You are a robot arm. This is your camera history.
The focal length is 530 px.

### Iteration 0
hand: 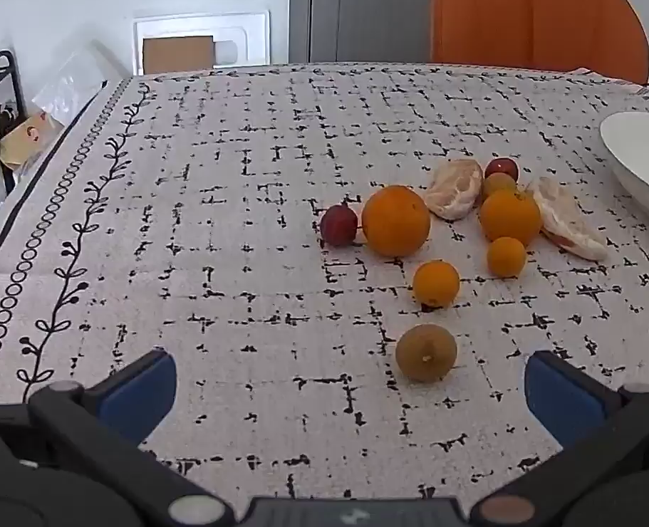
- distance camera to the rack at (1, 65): 1524 mm

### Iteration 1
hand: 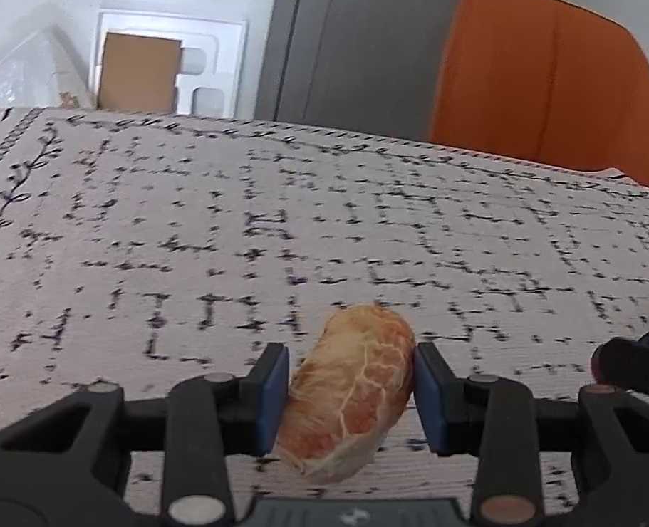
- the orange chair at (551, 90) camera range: 736 mm
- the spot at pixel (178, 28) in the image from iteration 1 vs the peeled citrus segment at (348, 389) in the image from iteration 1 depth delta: 1310 mm
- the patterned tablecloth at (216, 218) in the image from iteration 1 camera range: 313 mm
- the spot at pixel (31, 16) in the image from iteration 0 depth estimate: 1491 mm
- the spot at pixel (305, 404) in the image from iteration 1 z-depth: 123 mm
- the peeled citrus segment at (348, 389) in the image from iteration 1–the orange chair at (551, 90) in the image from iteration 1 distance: 763 mm
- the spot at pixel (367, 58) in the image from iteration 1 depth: 1581 mm
